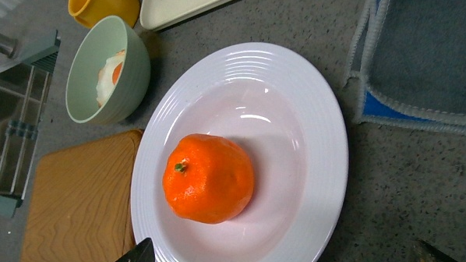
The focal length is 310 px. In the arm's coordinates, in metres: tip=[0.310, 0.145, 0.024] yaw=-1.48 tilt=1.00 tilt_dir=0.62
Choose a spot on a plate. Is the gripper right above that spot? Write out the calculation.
Plate: pixel (312, 119)
Going straight down, the gripper lands at: (382, 258)
Error right in the picture ~ -0.027 m
Error up in the picture ~ 0.091 m
Picture right, in the arm's axes = (cos(yaw), sin(yaw)) = (cos(-1.48), sin(-1.48)) = (0.091, -0.996)
Picture up, in the arm's axes = (-sin(yaw), cos(yaw)) = (0.996, 0.091)
Move = error right * picture right + error up * picture up = -0.027 * (0.091, -0.996) + 0.091 * (0.996, 0.091) = (0.088, 0.035) m
New position = tip + move = (0.310, 0.145) + (0.088, 0.035) = (0.398, 0.180) m
Length of the move = sqrt(0.088**2 + 0.035**2) = 0.095 m
Lined up (within 0.02 m)? 0.095 >= 0.02, so no
